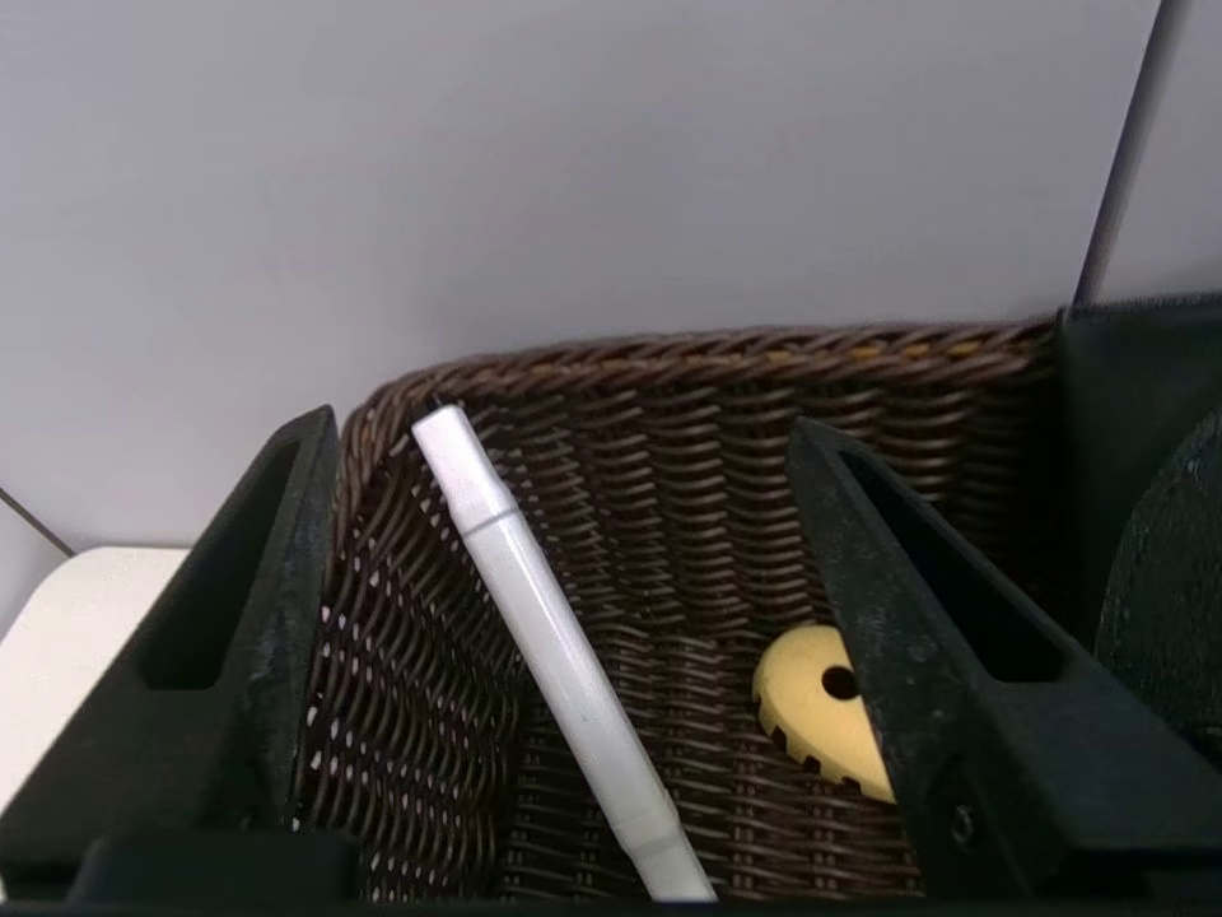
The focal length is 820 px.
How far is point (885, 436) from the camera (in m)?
0.202
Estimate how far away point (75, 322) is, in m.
0.268
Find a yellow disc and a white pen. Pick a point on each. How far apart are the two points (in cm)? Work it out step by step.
Yellow disc: pixel (811, 707), depth: about 21.7 cm
White pen: pixel (550, 637), depth: about 20.2 cm
Gap across the image: about 7.4 cm
Depth gap = 21.7 - 20.2 = 1.5 cm
Distance = sqrt(gap across the image^2 + depth gap^2) = sqrt(7.4^2 + 1.5^2) = 7.6 cm
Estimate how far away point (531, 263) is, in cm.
20.9
